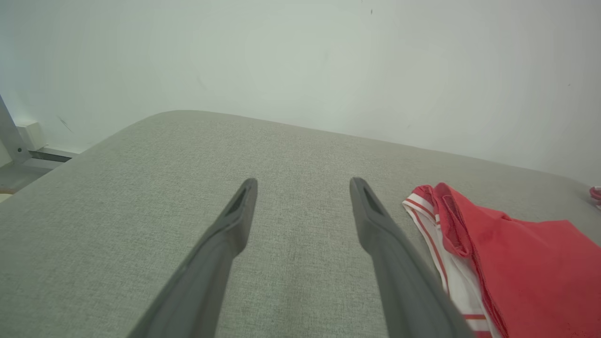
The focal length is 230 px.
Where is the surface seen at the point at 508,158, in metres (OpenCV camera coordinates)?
(0.633, -0.061, 0.665)

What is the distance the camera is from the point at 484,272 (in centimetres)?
19.0

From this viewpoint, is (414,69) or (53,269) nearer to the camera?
(53,269)

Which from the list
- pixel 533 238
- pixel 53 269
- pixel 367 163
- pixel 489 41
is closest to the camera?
pixel 53 269

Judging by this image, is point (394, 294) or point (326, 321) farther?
point (326, 321)

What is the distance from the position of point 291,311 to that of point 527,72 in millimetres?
789

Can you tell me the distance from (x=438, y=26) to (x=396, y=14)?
0.345 feet

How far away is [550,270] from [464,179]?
20.2 centimetres

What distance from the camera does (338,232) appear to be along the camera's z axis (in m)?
0.237

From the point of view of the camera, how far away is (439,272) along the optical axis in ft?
0.700

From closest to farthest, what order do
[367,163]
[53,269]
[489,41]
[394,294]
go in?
[394,294] → [53,269] → [367,163] → [489,41]

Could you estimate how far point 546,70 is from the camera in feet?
1.762

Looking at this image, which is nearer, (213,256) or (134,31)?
(213,256)

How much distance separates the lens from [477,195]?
0.336 m

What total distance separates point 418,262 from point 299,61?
1.958ft

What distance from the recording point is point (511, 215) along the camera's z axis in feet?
0.999

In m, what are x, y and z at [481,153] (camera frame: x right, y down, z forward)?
(0.541, -0.077, 0.662)

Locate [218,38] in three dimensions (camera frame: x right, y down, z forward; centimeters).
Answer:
(-20.1, -34.4, 54.4)

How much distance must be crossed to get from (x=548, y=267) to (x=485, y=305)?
88 millimetres

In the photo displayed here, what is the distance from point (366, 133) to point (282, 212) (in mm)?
487

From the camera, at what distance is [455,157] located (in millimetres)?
470

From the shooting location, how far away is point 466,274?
0.207 m

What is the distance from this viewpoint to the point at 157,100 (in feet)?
2.050
